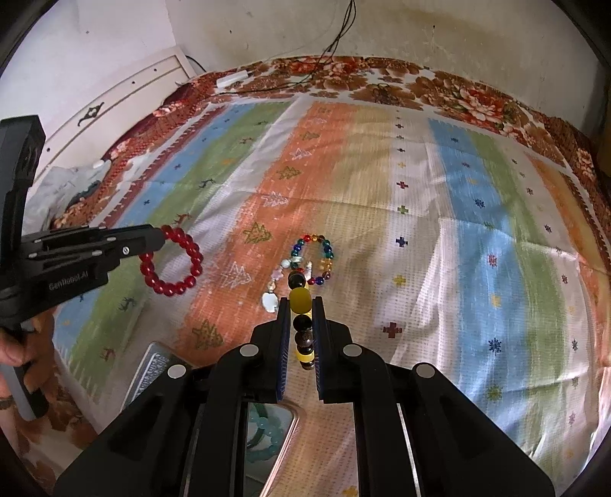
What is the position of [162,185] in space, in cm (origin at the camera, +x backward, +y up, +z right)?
(-41.5, 13.6, -29.7)

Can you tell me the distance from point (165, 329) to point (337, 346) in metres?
0.246

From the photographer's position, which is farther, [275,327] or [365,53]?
[365,53]

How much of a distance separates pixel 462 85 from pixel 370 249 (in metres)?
0.800

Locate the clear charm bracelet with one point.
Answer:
(270, 294)

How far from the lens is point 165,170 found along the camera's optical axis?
0.451m

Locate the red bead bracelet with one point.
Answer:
(172, 260)

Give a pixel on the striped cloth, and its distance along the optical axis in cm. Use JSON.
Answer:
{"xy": [477, 229], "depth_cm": 27.5}

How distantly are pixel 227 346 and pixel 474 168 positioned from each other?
524 mm

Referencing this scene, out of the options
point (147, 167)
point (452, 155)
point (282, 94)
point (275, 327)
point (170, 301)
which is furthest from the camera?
point (282, 94)

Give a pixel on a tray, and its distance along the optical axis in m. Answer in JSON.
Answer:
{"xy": [153, 367], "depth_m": 0.163}

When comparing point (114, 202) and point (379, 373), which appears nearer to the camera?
point (379, 373)

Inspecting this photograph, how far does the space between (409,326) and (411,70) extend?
0.875 meters

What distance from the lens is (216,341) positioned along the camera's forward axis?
23.1cm

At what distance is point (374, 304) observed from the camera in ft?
0.792

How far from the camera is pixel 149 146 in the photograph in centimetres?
55.9

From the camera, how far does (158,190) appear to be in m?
0.406

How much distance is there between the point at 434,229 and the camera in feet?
0.937

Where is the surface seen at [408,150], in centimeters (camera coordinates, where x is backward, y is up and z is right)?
(-40.1, 19.6, 20.3)

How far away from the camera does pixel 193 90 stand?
0.775m

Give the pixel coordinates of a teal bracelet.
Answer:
(267, 428)

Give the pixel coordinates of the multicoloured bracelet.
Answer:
(315,260)

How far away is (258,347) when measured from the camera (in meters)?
0.077
